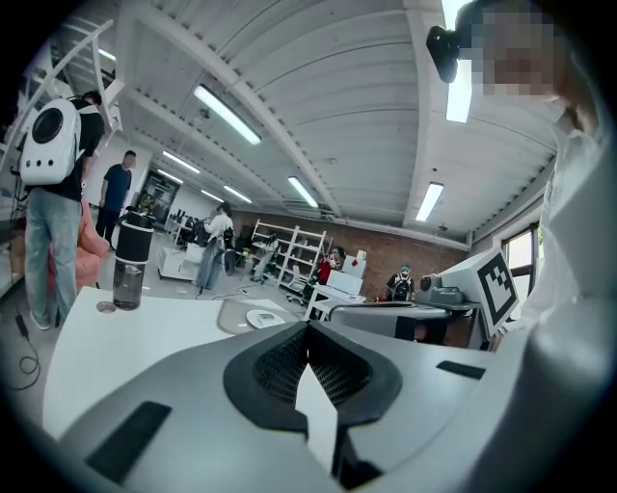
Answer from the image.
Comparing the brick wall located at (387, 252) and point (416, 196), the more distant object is the brick wall located at (387, 252).
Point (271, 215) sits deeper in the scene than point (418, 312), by five hundred seventy-four centimetres.
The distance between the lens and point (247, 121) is one hundred ninety-one centimetres.
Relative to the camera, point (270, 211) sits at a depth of five hundred eighty-one centimetres.
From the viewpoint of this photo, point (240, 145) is two hundred sixty-four centimetres away.
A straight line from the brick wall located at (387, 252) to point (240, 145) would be four hundred forty-six centimetres long.
